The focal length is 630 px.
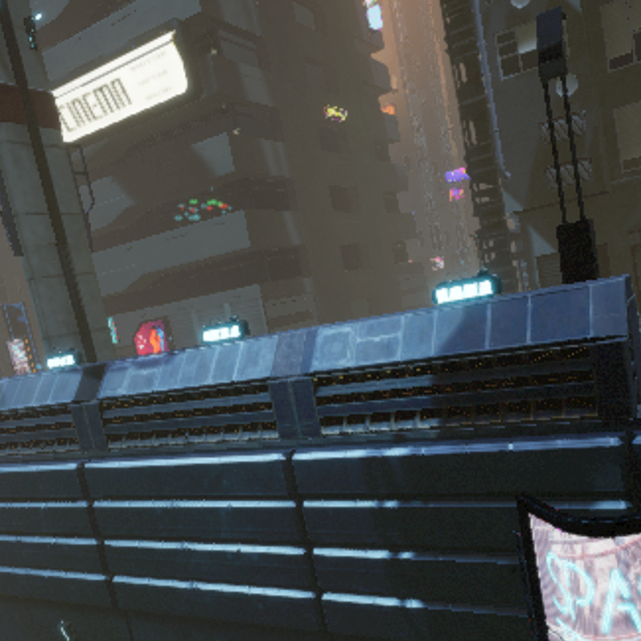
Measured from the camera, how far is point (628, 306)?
30.8 feet

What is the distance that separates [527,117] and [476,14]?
3.28 meters

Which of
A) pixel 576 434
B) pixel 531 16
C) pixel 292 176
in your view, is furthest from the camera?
pixel 292 176

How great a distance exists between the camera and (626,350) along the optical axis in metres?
8.73

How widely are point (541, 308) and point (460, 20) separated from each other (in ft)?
49.7

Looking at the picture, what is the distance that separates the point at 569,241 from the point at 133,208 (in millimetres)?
22770

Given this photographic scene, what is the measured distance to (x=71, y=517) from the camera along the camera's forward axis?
15459mm

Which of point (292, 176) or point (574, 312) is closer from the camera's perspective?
point (574, 312)

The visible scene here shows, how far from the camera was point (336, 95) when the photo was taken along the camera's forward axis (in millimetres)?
33852

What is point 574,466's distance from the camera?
8.89 meters

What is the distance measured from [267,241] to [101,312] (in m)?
8.43

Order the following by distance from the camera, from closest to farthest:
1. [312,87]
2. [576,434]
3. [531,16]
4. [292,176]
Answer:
[576,434], [531,16], [292,176], [312,87]

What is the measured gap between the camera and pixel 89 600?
15618mm

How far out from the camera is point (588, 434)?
9.04 metres

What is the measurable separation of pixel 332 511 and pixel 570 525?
4.76 m

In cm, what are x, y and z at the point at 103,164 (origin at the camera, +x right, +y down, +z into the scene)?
(-1006, -718, 3154)

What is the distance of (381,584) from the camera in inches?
433

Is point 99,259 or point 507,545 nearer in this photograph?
point 507,545

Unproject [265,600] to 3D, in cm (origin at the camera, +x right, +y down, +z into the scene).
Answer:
(-109, 574, 1254)

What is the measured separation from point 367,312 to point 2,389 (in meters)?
20.4

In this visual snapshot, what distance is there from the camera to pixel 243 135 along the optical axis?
26762mm

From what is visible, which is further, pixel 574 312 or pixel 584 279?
pixel 584 279

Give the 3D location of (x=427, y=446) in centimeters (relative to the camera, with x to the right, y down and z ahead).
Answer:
(180, 213, 1027)
